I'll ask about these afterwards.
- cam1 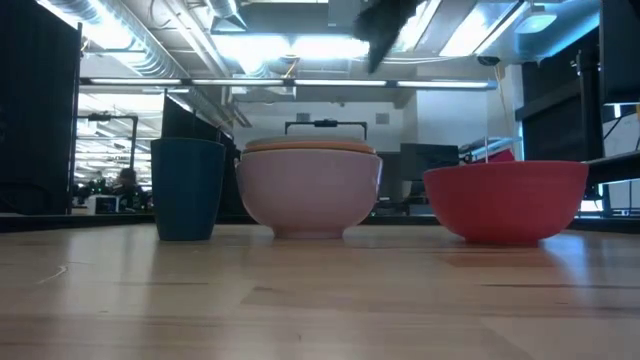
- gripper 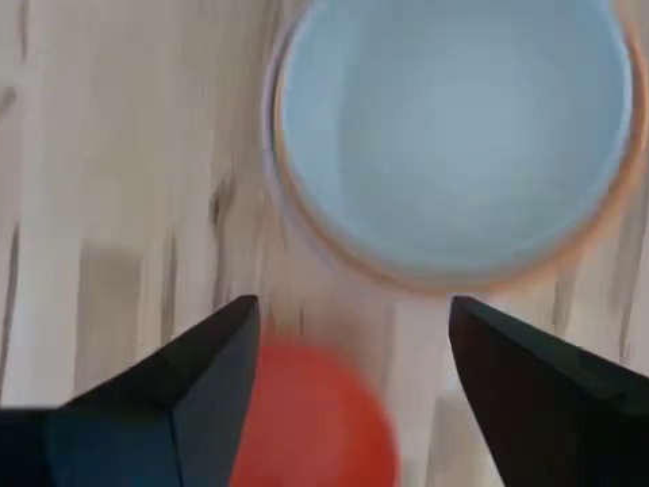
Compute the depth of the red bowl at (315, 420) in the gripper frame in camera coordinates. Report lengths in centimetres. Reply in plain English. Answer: The red bowl at (315, 420) in the gripper frame is at a depth of 30.8 cm.
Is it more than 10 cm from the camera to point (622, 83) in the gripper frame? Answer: yes
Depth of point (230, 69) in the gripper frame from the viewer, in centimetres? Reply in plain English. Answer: The depth at point (230, 69) in the gripper frame is 29.8 cm.
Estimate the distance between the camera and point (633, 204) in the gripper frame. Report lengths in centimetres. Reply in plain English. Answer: Measured from the camera, point (633, 204) in the gripper frame is 30.8 cm away.
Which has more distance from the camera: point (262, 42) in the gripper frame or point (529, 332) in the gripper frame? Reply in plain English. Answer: Checking point (529, 332) in the gripper frame against point (262, 42) in the gripper frame, the farther from the camera turns out to be point (262, 42) in the gripper frame.
